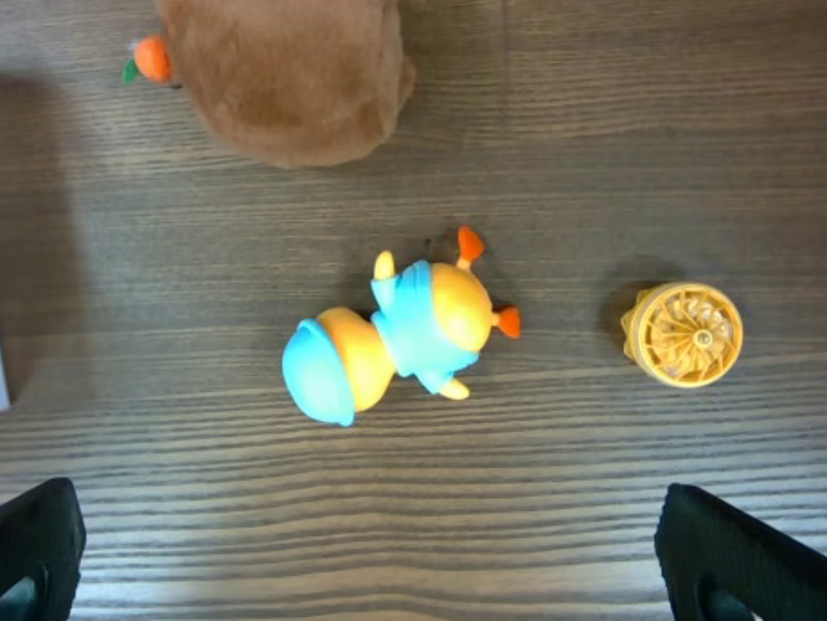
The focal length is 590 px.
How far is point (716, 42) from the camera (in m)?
0.294
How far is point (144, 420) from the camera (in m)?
0.314
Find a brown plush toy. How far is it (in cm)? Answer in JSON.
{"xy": [293, 69], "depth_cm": 21.6}
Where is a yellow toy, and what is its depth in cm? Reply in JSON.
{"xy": [680, 323], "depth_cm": 27.7}
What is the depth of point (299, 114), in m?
0.224
